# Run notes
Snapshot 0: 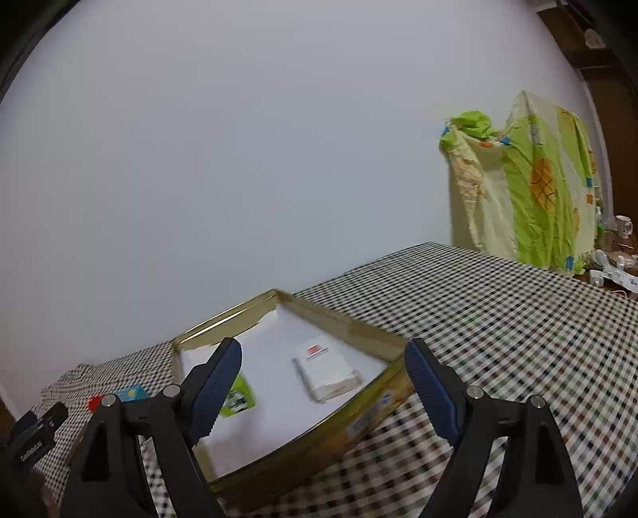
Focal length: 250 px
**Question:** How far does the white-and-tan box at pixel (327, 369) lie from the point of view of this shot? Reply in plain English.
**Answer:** Measured from the camera, the white-and-tan box at pixel (327, 369) is 21.7 cm away.

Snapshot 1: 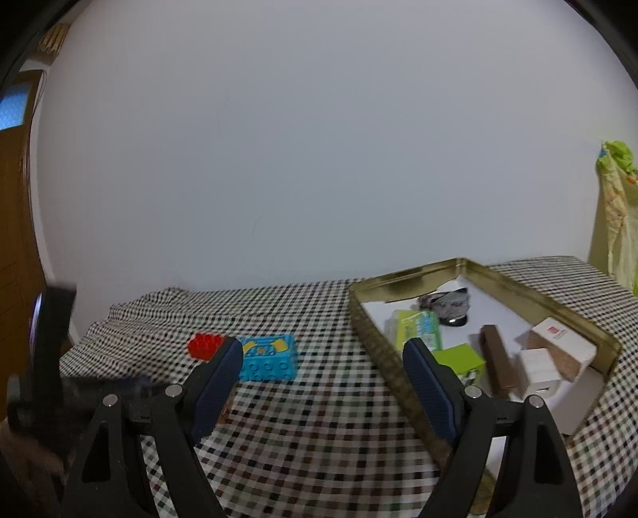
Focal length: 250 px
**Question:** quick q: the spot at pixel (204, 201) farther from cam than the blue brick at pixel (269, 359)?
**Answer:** yes

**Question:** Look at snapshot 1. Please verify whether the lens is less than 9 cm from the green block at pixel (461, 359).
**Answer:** no

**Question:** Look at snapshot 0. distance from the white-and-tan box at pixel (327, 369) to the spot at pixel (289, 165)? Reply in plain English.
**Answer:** Between the white-and-tan box at pixel (327, 369) and the spot at pixel (289, 165), the distance is 35.7 cm.

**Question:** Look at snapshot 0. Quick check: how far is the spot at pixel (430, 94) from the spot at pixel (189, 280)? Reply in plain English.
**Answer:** The vector from the spot at pixel (430, 94) to the spot at pixel (189, 280) has a length of 70.7 cm.

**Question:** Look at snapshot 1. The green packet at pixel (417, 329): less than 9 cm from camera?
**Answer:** no

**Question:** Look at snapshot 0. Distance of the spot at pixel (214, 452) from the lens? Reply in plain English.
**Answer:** Seen from the camera, the spot at pixel (214, 452) lies at a depth of 16.8 cm.

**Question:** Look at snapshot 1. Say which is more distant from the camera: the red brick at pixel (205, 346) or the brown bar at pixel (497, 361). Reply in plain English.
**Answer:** Of the red brick at pixel (205, 346) and the brown bar at pixel (497, 361), the more remote from the camera is the red brick.

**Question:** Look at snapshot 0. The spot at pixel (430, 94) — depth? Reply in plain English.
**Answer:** The spot at pixel (430, 94) is at a depth of 46.2 cm.

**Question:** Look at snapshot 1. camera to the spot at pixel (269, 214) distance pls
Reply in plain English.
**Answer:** The spot at pixel (269, 214) lies at roughly 41.9 cm from the camera.

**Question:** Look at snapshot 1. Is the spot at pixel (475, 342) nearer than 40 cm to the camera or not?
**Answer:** yes

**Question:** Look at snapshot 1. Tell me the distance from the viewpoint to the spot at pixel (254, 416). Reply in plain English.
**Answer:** The camera is separated from the spot at pixel (254, 416) by 17.7 cm.

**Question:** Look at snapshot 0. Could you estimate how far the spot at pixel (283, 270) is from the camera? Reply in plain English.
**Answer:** Relative to the camera, the spot at pixel (283, 270) sits at a depth of 46.9 cm.

